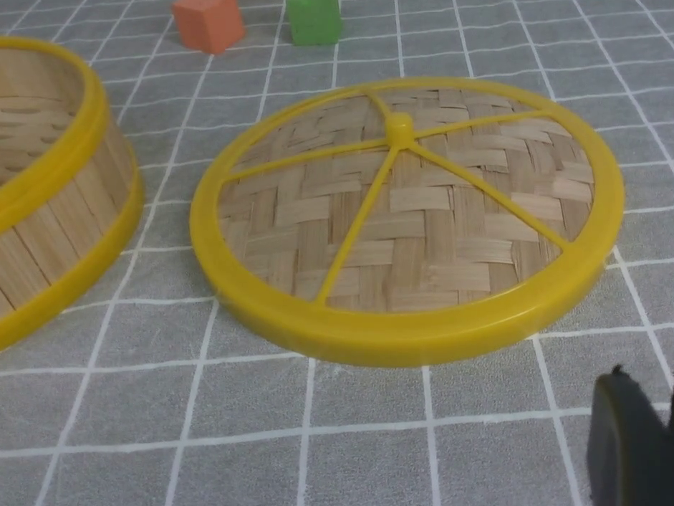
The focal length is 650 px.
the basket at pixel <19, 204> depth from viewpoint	29.5 centimetres
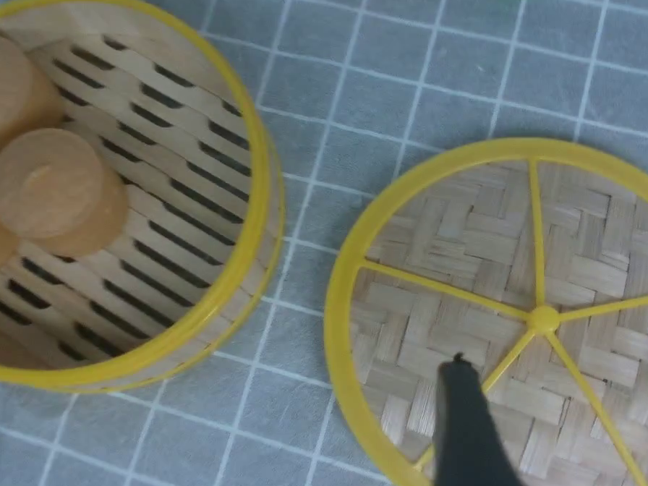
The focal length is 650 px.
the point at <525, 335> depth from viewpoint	33.5 centimetres
